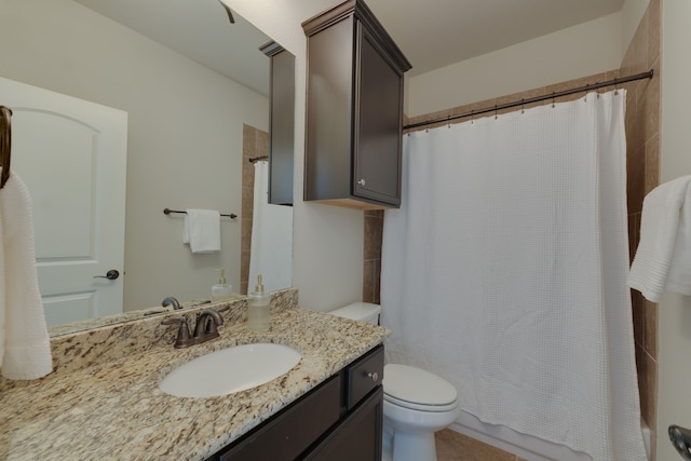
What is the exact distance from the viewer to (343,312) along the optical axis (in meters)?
1.54

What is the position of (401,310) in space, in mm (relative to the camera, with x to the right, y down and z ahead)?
(379, 544, 1844)

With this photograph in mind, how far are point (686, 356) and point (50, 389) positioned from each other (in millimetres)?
1893

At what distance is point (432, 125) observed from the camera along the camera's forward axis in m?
2.25

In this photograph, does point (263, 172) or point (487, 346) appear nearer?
point (263, 172)

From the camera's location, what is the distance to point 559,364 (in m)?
1.35

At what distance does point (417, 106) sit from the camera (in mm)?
2406

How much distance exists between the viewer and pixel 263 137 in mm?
1182

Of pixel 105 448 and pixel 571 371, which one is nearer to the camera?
pixel 105 448

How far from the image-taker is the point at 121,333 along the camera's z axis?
2.57 feet

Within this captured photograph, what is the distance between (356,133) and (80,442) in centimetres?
121

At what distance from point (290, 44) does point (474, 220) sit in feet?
4.41

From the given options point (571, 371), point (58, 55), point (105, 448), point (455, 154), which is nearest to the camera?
point (105, 448)

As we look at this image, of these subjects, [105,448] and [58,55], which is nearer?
[105,448]

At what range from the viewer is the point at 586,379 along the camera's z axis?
4.16 ft

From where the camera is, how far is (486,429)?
1.55 metres

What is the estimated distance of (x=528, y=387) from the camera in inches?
55.7

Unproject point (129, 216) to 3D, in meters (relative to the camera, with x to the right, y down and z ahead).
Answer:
(-0.67, -0.04, 0.83)

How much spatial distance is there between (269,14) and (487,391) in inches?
86.7

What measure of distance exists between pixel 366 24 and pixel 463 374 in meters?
1.93

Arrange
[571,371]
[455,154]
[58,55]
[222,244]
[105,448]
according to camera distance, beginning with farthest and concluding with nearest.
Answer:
[455,154] > [571,371] > [222,244] > [58,55] > [105,448]

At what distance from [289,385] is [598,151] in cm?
165

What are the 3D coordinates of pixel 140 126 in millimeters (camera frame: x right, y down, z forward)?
(-649, -329, 859)
